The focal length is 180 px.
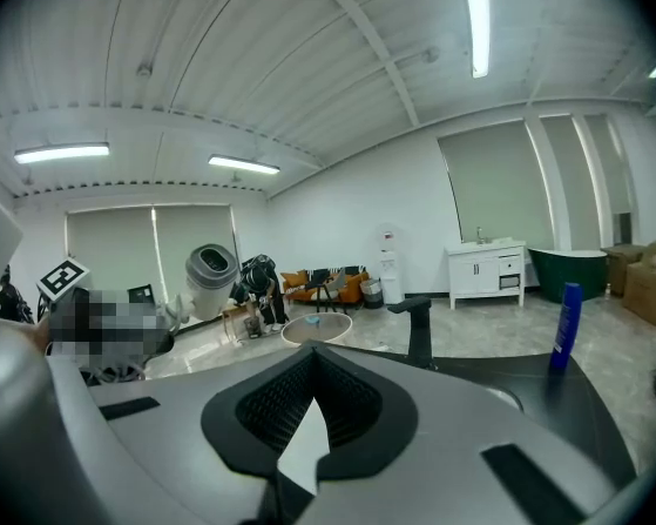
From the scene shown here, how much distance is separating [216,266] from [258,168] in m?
2.78

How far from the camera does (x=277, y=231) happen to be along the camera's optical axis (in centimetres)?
431.4

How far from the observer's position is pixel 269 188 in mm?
4163

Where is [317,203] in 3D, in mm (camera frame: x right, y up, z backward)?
(-215, 1222, -3567)

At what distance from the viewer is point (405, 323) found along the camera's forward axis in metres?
2.05

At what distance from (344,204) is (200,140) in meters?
2.53

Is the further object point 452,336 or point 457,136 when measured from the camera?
point 457,136

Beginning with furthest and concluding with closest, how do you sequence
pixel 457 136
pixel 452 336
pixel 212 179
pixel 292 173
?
pixel 292 173, pixel 212 179, pixel 457 136, pixel 452 336

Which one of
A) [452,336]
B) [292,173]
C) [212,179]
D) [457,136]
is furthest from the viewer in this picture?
[292,173]

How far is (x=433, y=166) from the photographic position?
2312 millimetres

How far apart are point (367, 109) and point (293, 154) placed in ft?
4.46

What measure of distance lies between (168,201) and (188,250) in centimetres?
106.2

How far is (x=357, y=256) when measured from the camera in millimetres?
3251

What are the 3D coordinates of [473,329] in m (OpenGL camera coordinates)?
(1.522, -0.702, -1.513)

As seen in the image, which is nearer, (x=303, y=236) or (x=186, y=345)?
(x=186, y=345)

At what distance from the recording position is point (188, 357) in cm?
181.7

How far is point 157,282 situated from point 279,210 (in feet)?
10.15

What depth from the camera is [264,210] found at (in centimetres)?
428.5

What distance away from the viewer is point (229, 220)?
367.9cm

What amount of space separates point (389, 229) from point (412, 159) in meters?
1.22

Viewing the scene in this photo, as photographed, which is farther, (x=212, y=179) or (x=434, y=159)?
(x=212, y=179)

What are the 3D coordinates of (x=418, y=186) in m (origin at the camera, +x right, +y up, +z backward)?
(1.424, 1.184, -2.492)

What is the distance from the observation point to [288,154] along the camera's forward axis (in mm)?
2559
